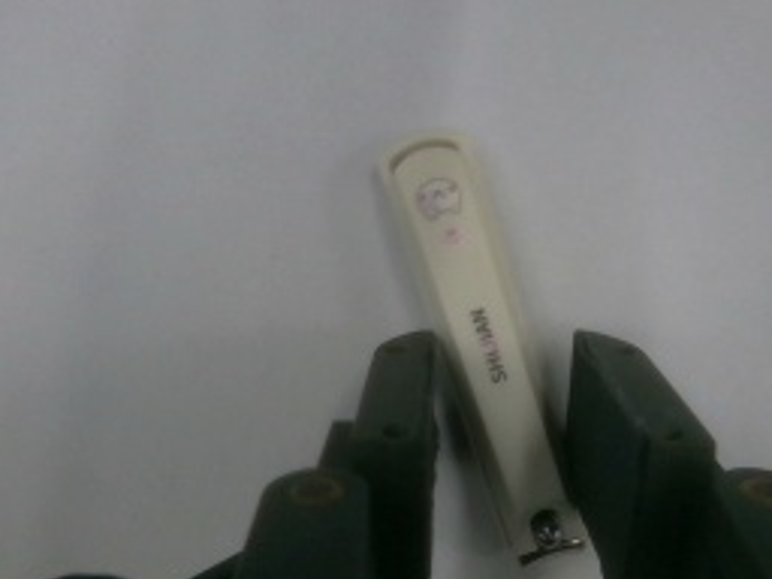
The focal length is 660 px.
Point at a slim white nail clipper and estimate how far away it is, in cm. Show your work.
Location: (432, 179)
Endpoints: (419, 140), (556, 549)
Apparent size = √((556 - 419)² + (549 - 140)²) = 431 px
Real size ≈ 7.1 cm
Depth = focal length · real size / apparent size = 660 · 7.1 / 431 = 10.9 cm
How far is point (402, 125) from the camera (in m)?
0.115
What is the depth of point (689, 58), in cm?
11.6
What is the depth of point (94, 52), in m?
0.116
